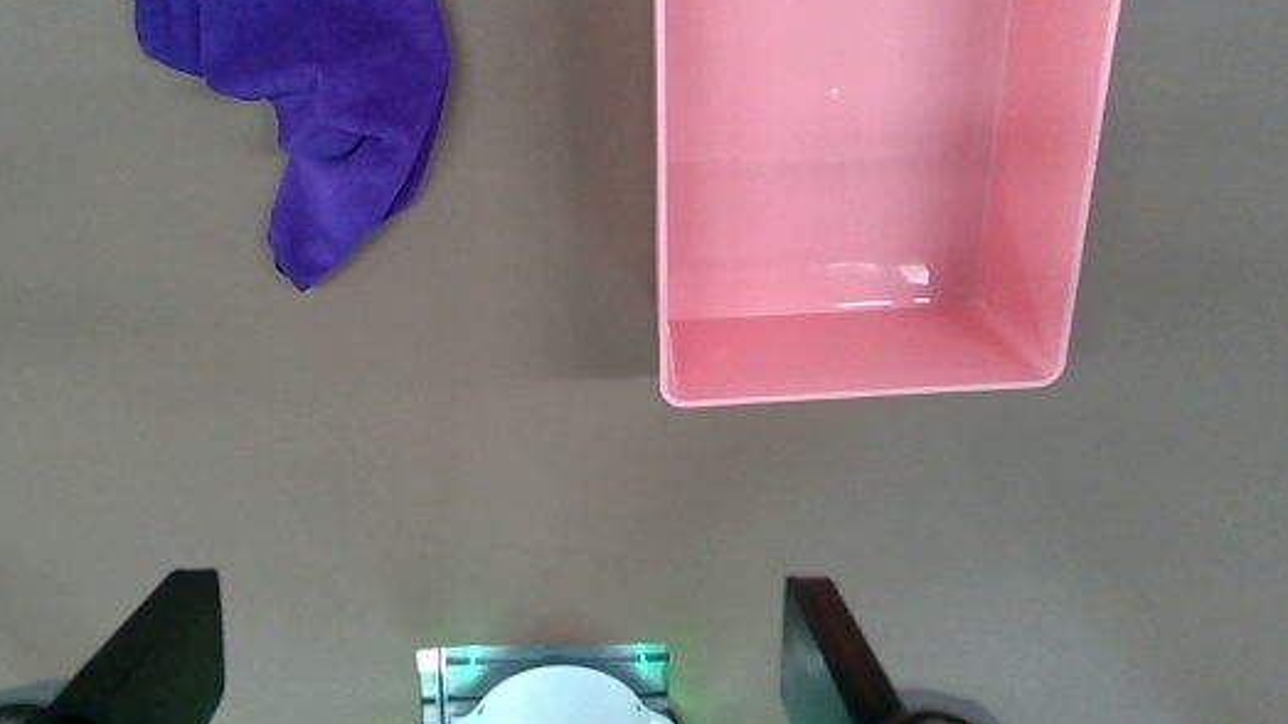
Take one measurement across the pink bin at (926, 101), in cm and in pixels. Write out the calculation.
Actual span ≈ 25.0 cm
Edge pixels: (659, 104), (1102, 100)
Apparent span = √((1102 − 659)² + (104 − 100)²) = 443 px
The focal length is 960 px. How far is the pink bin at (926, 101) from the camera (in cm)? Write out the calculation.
Distance from the camera = focal length × actual span ÷ apparent span = 960 × 25.0 ÷ 443 = 54.2 cm
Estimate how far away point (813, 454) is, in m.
0.699
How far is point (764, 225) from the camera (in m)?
0.630
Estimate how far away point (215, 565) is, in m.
0.714
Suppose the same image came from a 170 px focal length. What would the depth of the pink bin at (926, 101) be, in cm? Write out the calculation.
Distance from the camera = focal length × actual span ÷ apparent span = 170 × 25.0 ÷ 443 = 9.6 cm
